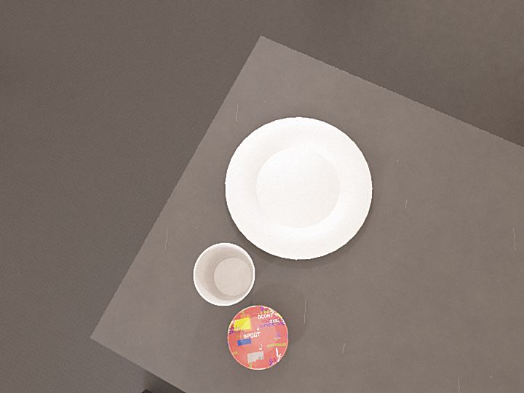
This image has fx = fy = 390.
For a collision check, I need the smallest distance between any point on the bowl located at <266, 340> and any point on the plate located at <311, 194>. Around 8.8 centimeters
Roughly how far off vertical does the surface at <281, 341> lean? Around 43 degrees
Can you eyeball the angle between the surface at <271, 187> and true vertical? Around 90 degrees
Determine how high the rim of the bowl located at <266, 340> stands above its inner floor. Around 2.0 centimeters
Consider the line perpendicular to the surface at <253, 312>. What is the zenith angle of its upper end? Around 46 degrees
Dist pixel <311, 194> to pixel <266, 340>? Around 26.6 centimeters
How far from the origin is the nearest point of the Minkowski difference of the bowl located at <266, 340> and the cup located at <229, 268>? Around 2.1 centimeters
